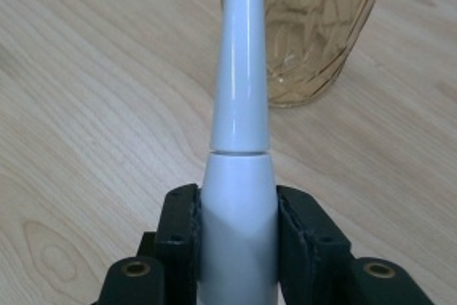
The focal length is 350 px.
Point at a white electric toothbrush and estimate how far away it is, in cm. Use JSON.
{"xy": [237, 264], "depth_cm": 9.1}
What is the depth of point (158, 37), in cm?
23.3
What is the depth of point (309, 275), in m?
0.076
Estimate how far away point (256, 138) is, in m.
0.091
